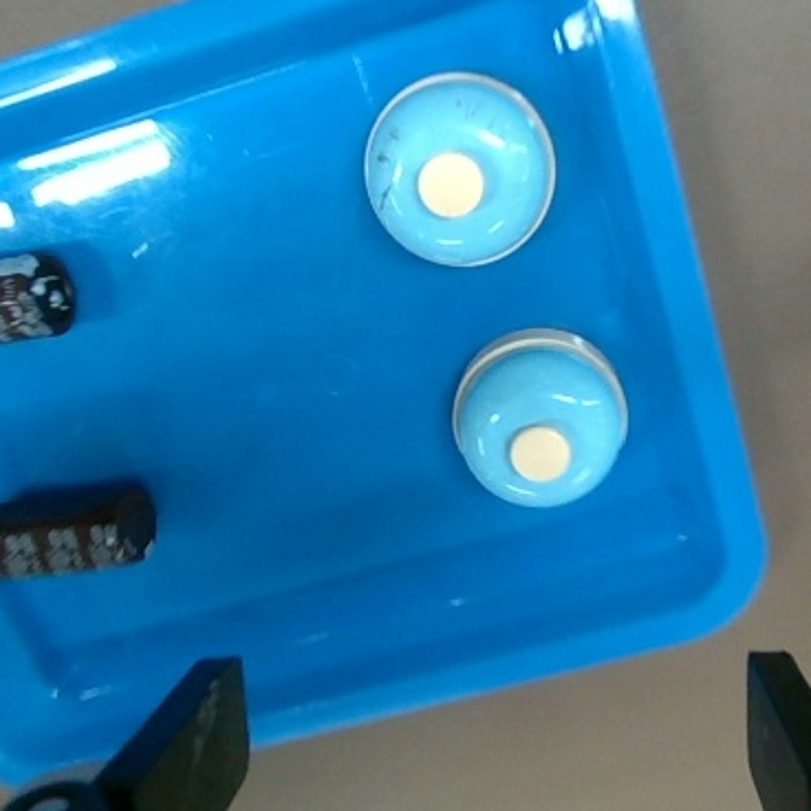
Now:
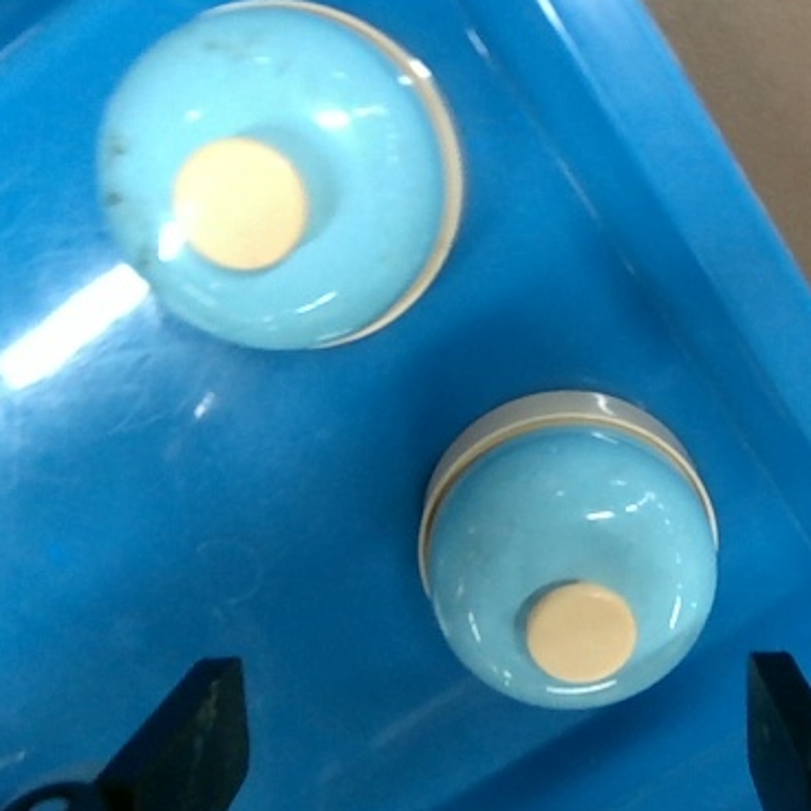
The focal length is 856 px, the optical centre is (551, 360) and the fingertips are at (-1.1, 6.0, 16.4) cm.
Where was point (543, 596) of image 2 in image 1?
[526, 429]
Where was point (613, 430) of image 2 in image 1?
[585, 358]
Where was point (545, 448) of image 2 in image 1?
[545, 356]
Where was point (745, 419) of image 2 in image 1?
[658, 378]
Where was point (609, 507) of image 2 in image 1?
[572, 396]
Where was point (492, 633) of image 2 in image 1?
[490, 443]
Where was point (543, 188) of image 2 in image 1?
[591, 217]
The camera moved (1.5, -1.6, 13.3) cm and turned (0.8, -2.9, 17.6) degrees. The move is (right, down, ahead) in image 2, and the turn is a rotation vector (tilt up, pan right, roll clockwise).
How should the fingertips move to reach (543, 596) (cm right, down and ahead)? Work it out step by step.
In image 1: (526, 429)
Lens distortion: small
With the camera's turn undone = (526, 429) rotated by (-0.8, 2.9, -17.6) degrees = (593, 439)
Shift in y = 439 - 596 = -157 px
Pixels from centre = 439 - 360 = 79 px
Depth = (focal length * move down - pixels from centre * move ahead) / shift = (856 * (-1.6) - 79 * 13.3) / (-157) = (-1369.6 - 1050.7) / (-157) = -2420.3 / (-157) = 15.4 cm
Right of the camera = (x - centre x) * depth / focal length = (543 - 551) * 15.4 / 856 = -0.1 cm
Down from the camera = (y - centre y) * depth / focal length = (596 - 360) * 15.4 / 856 = 4.2 cm
Offset = (right, down, depth) - fingertips = (-0.1, 4.2, 15.4) - (-1.1, 6.0, 16.4) = (1.0, -1.8, -1.0) cm
Between the fingers? maybe
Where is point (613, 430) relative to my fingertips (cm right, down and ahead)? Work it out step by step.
In image 1: (585, 358)
Lens distortion: small
With the camera's turn undone = (585, 358) rotated by (-0.8, 2.9, -17.6) degrees = (627, 353)
Shift in y = 353 - 430 = -77 px
Pixels from centre = 353 - 360 = -7 px
Depth = (focal length * move down - pixels from centre * move ahead) / shift = (856 * (-1.6) - (-7) * 13.3) / (-77) = (-1369.6 - (-93.1)) / (-77) = -1276.5 / (-77) = 16.6 cm
Right of the camera = (x - centre x) * depth / focal length = (613 - 551) * 16.6 / 856 = 1.2 cm
Down from the camera = (y - centre y) * depth / focal length = (430 - 360) * 16.6 / 856 = 1.4 cm
Offset = (right, down, depth) - fingertips = (1.2, 1.4, 16.6) - (-1.1, 6.0, 16.4) = (2.3, -4.6, 0.2) cm
Between the fingers? no
